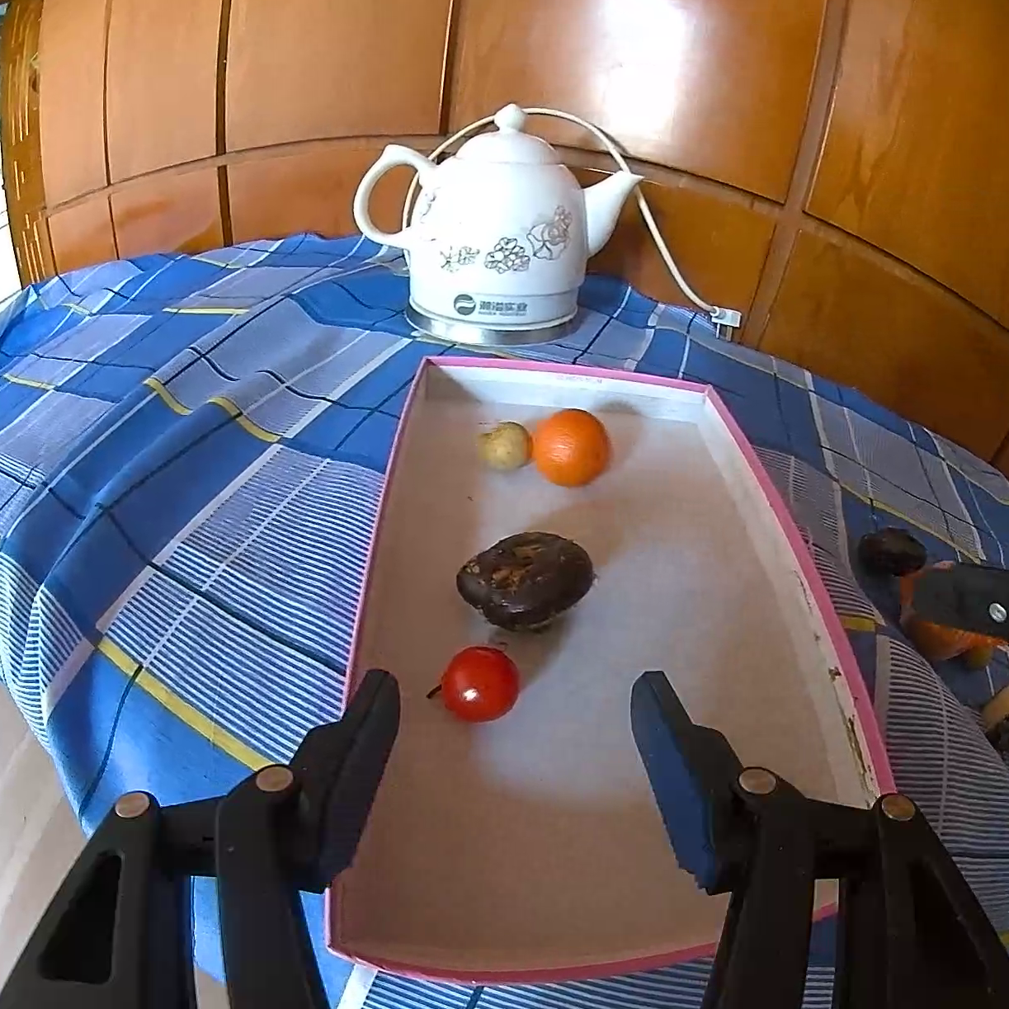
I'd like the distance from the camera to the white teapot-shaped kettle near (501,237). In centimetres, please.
I'd estimate 31.8 cm.
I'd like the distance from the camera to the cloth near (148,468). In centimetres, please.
I'd estimate 22.0 cm.
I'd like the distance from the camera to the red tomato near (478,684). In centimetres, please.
I'd estimate 15.8 cm.
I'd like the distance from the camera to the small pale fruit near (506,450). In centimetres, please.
I'd estimate 25.2 cm.
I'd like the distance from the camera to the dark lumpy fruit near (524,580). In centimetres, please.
I'd estimate 17.8 cm.
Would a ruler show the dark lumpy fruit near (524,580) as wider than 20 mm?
Yes
